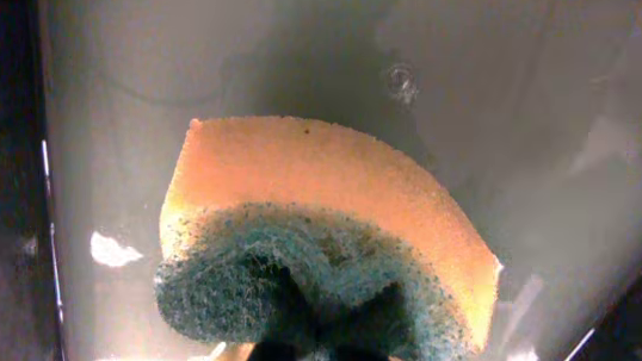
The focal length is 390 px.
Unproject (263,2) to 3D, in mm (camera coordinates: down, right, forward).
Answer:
(-39, -13, 85)

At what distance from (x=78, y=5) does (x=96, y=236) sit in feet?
0.217

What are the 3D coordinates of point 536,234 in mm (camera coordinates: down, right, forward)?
(16, 64, 114)

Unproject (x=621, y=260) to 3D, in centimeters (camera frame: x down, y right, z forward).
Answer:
(2.5, 9.2, 11.7)

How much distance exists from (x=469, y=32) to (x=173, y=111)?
0.241ft

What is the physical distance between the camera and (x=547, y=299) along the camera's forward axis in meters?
0.126

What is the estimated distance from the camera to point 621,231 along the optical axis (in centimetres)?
11.2

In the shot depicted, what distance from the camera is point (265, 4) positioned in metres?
0.085

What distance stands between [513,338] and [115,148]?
142mm

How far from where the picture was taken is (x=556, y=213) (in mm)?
110

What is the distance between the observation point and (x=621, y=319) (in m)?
0.123

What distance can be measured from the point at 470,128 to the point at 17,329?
0.471ft

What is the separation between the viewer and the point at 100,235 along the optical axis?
117 mm

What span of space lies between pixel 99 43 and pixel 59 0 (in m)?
0.011

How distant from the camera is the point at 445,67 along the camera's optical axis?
0.091m

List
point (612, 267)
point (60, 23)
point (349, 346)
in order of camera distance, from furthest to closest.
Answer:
point (612, 267)
point (60, 23)
point (349, 346)

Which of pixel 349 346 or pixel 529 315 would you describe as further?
pixel 529 315

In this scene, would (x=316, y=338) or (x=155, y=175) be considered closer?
(x=316, y=338)

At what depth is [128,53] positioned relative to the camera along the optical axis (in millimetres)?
91

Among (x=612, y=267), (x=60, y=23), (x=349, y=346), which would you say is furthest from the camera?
(x=612, y=267)

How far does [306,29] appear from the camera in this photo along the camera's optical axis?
8.7 centimetres

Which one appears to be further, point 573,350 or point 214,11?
point 573,350

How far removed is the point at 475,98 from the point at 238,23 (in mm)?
59
